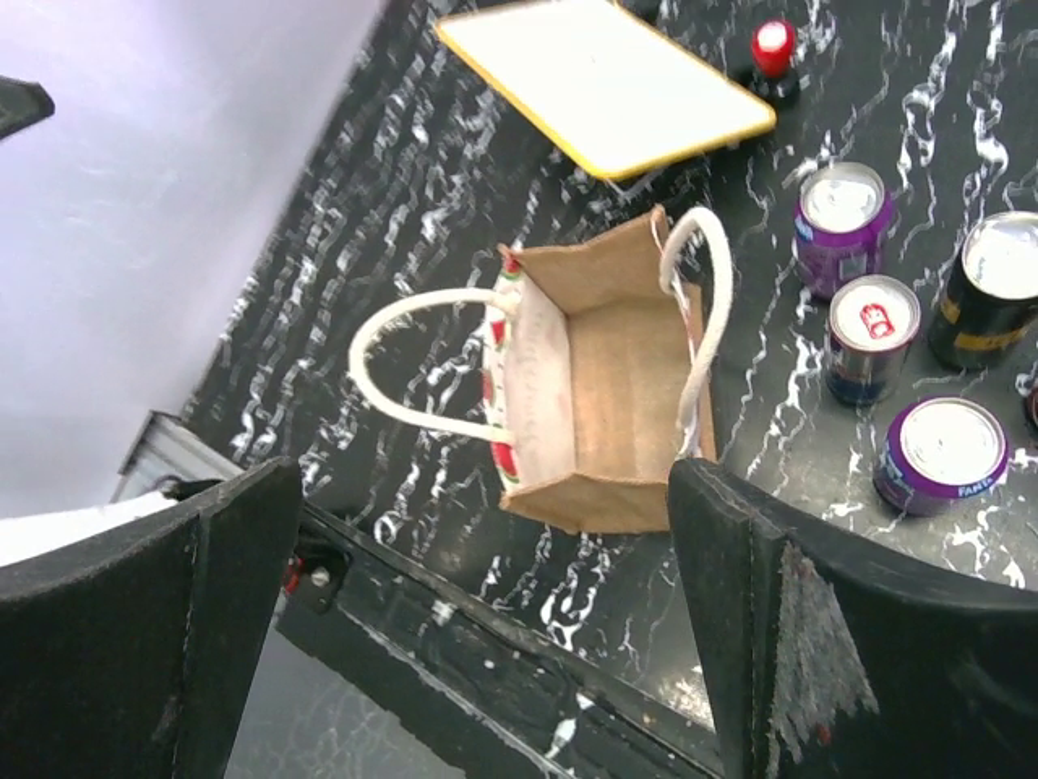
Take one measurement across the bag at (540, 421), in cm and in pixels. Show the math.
True size ≈ 21.2 cm
Edges: (540, 249), (540, 520)
Apparent size = 520 - 249 = 271 px
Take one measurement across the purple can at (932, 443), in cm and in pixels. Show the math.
True size ≈ 6.2 cm
Edges: (915, 405), (958, 501)
Apparent size = √((958 - 915)² + (501 - 405)²) = 105 px
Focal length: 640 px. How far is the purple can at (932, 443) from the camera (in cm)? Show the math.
Distance from the camera = focal length × true size / apparent size = 640 × 6.2 / 105 = 37.8 cm
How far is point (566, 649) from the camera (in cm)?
55.7
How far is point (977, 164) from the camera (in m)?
0.524
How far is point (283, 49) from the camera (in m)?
0.820
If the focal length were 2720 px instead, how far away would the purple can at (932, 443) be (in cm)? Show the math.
Distance from the camera = focal length × true size / apparent size = 2720 × 6.2 / 105 = 160.6 cm
